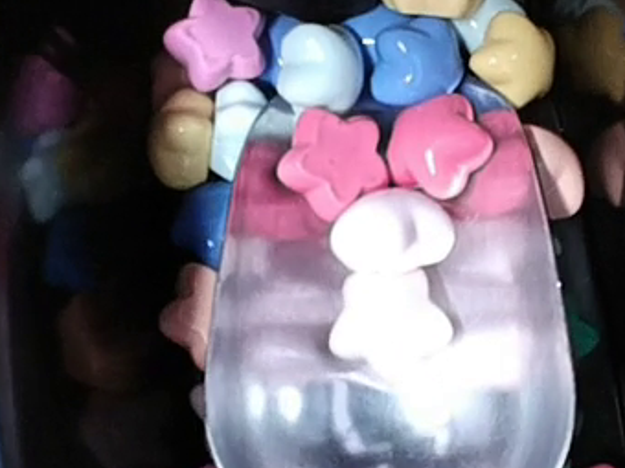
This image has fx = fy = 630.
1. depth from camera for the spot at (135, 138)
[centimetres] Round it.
14 cm
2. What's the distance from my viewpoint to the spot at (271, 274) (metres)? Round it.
0.11 m
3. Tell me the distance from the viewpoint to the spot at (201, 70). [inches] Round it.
5 in
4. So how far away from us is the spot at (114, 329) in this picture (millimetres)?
113 mm
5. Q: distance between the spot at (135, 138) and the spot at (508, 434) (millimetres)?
99 mm
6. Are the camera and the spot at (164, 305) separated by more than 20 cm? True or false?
false
